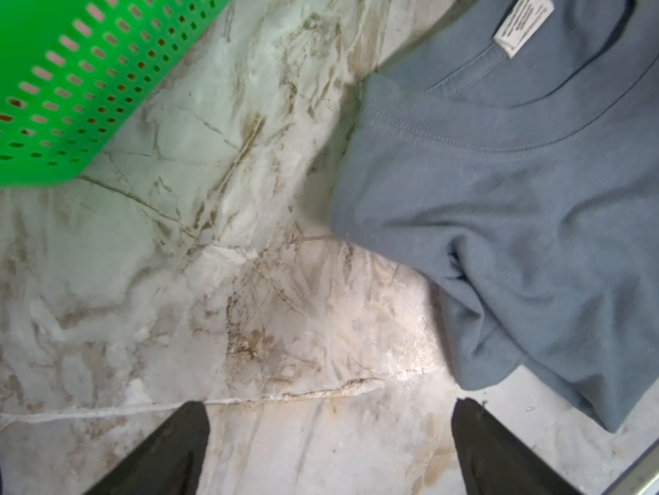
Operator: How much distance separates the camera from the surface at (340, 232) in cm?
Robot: 16.7 centimetres.
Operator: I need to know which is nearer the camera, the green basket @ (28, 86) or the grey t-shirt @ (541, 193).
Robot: The green basket.
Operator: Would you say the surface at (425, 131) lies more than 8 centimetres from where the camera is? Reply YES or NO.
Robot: YES.
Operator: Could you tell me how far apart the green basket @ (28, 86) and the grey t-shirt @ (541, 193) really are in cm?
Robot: 24.4 centimetres.
